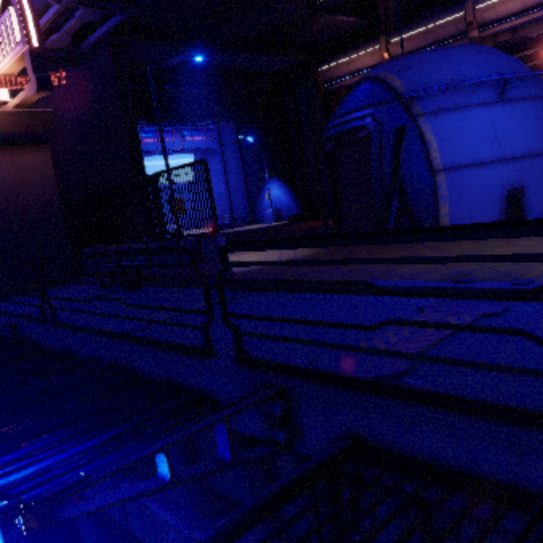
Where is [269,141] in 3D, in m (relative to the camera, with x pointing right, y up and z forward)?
(-0.12, 8.97, 36.05)

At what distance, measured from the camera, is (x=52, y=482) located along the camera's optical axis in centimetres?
415

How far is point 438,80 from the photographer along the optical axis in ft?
45.1

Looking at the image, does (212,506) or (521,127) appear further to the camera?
(521,127)

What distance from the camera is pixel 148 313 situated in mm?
9827

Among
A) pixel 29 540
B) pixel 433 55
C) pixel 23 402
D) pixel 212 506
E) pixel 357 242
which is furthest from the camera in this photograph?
pixel 29 540

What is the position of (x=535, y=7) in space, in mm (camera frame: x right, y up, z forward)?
(11604, 11555, 22952)

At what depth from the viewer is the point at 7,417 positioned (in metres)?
5.77

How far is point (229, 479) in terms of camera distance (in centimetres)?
620

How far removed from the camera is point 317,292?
30.1ft

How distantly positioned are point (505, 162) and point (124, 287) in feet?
34.7

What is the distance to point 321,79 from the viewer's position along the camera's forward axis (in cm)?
3170

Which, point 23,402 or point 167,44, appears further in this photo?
point 167,44

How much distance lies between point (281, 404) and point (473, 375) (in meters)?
1.69

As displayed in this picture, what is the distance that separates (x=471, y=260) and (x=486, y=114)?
455 inches

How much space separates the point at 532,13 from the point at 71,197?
21499 millimetres

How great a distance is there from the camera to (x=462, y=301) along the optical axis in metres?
6.87

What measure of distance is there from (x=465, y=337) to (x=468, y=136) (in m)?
9.22

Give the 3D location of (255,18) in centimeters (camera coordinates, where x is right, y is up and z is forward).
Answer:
(-77, 1194, 2469)

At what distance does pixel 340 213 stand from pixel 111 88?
11827mm

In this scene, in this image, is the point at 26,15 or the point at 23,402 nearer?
the point at 23,402

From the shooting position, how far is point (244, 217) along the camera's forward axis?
3942cm

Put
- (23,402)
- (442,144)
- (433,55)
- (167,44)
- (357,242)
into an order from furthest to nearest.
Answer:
(167,44), (433,55), (442,144), (23,402), (357,242)
